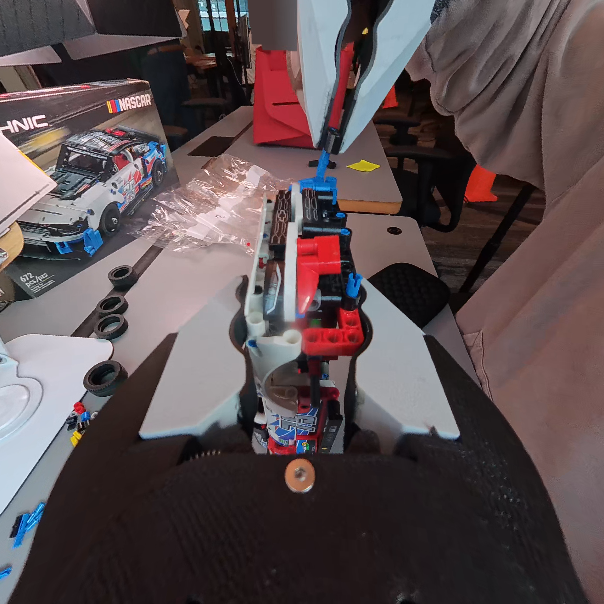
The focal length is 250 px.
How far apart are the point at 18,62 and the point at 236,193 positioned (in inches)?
14.42

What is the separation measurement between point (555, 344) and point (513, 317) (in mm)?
59

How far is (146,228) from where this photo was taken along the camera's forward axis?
1.906 feet

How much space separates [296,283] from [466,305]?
1.395 ft

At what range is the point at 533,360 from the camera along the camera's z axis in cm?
27.7

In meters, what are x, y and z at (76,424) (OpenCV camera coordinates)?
(-0.271, 0.147, 0.304)

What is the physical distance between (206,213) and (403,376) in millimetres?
575

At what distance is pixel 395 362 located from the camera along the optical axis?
8.0 cm

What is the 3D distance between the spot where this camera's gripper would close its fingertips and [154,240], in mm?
530

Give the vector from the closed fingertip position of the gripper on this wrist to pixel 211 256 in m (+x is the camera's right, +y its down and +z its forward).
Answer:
(-0.194, -0.083, 0.388)

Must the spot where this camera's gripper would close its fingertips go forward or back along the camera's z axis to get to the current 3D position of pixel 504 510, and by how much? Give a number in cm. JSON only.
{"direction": "back", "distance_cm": 10.4}

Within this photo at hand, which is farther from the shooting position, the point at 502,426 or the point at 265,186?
the point at 265,186

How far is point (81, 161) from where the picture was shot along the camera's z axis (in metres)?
0.44

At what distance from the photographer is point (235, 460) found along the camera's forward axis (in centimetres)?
5.2

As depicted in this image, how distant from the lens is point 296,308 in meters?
0.09

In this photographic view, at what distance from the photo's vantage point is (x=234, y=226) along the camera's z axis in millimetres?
563

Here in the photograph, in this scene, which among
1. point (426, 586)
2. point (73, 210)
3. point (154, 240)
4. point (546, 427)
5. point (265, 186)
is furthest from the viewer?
point (265, 186)

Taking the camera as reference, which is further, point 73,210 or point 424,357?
point 73,210

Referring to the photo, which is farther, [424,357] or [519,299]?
[519,299]

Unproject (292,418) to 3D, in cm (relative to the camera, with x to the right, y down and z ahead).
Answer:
(-0.6, 6.8, 14.8)

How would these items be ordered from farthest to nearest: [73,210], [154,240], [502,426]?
1. [154,240]
2. [73,210]
3. [502,426]

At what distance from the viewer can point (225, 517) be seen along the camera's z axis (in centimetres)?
4.4

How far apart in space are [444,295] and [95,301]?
613 millimetres

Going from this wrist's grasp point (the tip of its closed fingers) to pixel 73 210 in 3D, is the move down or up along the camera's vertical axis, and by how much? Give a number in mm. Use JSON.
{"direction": "up", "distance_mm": 148}

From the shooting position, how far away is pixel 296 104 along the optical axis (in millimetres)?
819

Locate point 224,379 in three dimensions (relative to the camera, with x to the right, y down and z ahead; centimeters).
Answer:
(-2.3, 2.3, 7.5)

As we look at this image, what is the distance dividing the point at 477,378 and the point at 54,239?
716 mm
